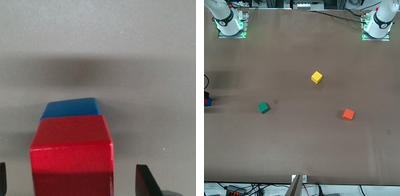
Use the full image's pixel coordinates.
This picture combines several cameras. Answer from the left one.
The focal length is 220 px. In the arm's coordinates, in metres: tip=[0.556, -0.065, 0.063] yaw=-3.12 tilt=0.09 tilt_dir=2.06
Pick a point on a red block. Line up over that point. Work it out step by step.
Red block: pixel (72, 165)
Spot straight below the gripper: (72, 169)
Gap right in the image ~ 0.000 m
Gap up in the image ~ 0.022 m
Image right, in the arm's axes = (cos(yaw), sin(yaw)) = (cos(-3.12), sin(-3.12)) = (-1.000, -0.022)
Image up, in the arm's axes = (-sin(yaw), cos(yaw)) = (0.022, -1.000)
Move = gap right * image right + gap up * image up = 0.000 * (-1.000, -0.022) + 0.022 * (0.022, -1.000) = (0.000, -0.022) m
New position = tip + move = (0.556, -0.065) + (0.000, -0.022) = (0.556, -0.087) m
Distance to move = sqrt(0.000**2 + (-0.022)**2) = 0.022 m
Already lined up (within 0.02 m)? 0.022 >= 0.02, so no
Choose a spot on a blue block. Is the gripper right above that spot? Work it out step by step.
Blue block: pixel (70, 108)
Spot straight below the gripper: (72, 169)
Gap right in the image ~ -0.001 m
Gap up in the image ~ 0.035 m
Image right, in the arm's axes = (cos(yaw), sin(yaw)) = (cos(-3.12), sin(-3.12)) = (-1.000, -0.022)
Image up, in the arm's axes = (-sin(yaw), cos(yaw)) = (0.022, -1.000)
Move = gap right * image right + gap up * image up = -0.001 * (-1.000, -0.022) + 0.035 * (0.022, -1.000) = (0.002, -0.035) m
New position = tip + move = (0.556, -0.065) + (0.002, -0.035) = (0.558, -0.100) m
Distance to move = sqrt(0.002**2 + (-0.035)**2) = 0.035 m
Lined up (within 0.02 m)? 0.035 >= 0.02, so no
